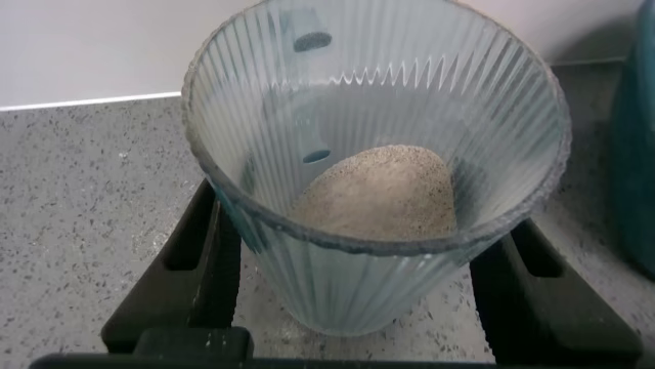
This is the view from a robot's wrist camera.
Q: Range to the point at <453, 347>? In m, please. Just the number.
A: 0.173
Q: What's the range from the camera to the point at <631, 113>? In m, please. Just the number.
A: 0.176
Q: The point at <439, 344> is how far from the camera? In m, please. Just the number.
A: 0.174
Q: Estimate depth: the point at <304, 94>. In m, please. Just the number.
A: 0.132
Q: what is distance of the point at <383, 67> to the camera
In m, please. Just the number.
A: 0.127
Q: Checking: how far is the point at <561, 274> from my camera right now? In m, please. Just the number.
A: 0.076
